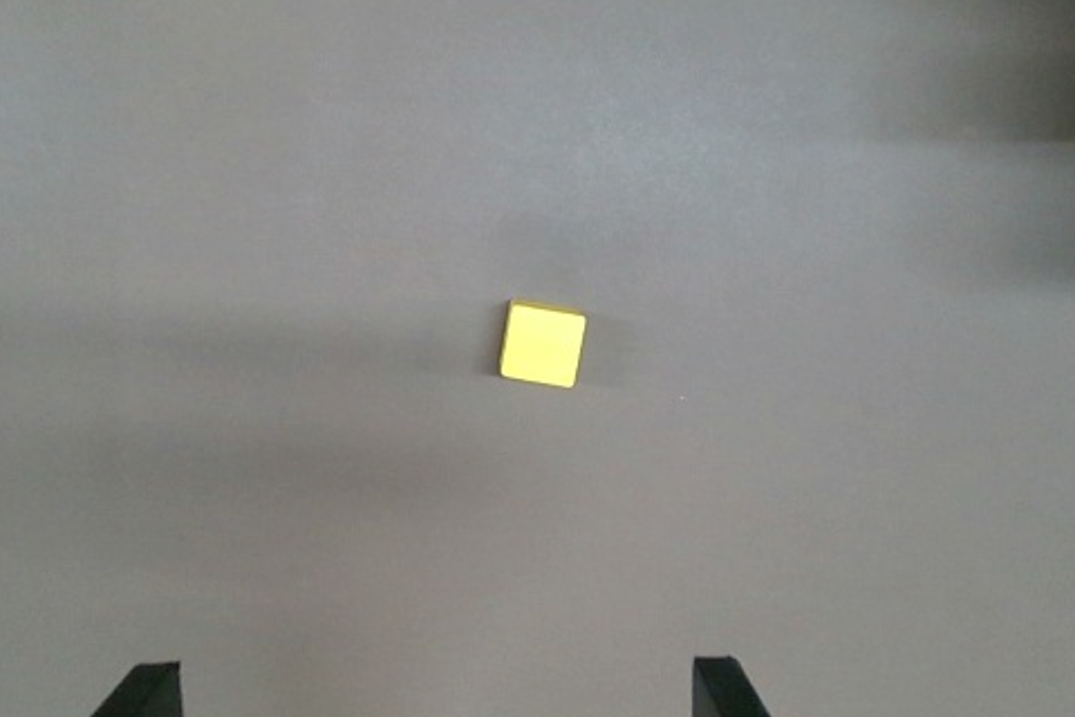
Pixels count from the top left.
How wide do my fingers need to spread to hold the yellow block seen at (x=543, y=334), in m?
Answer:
0.051 m
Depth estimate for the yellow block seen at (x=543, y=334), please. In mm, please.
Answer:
580 mm
